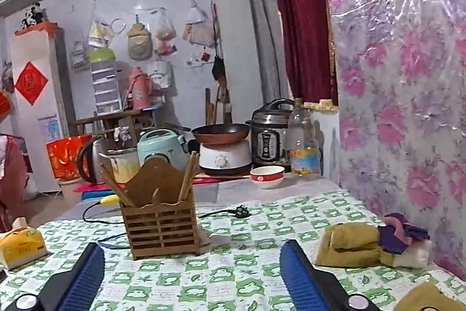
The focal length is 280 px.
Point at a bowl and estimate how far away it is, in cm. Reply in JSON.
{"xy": [269, 177], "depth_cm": 90.5}
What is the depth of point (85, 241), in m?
0.665
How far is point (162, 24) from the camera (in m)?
2.440
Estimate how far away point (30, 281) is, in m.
0.473
